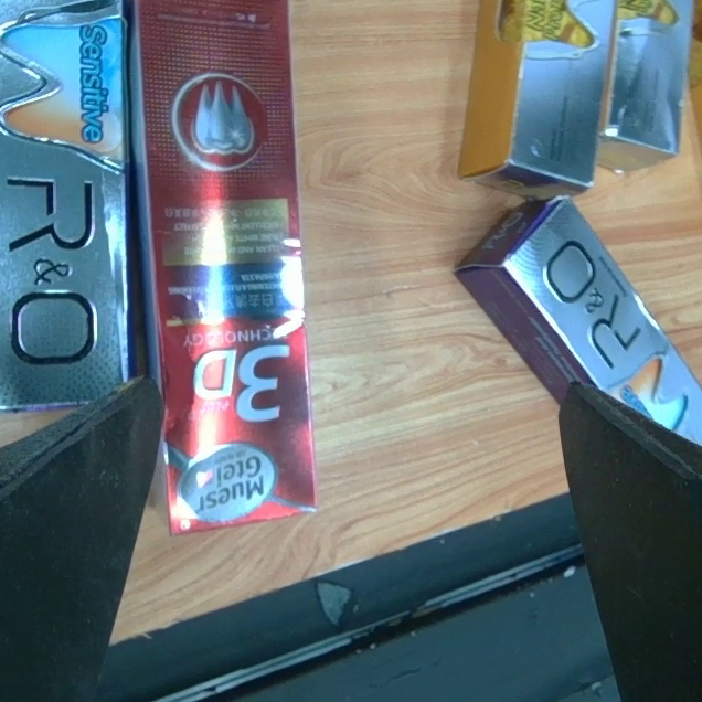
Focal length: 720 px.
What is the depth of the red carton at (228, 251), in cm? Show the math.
Actual size: about 5.5 cm
Edges: (149, 256), (301, 247)
Size in pixels = sqrt((301 - 149)^2 + (256 - 247)^2) = 152 px
Distance from the camera = focal length * actual size / size in pixels = 720 * 5.5 / 152 = 26.1 cm
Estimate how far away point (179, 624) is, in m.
0.29
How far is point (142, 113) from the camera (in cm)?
24.4
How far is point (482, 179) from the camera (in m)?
0.33
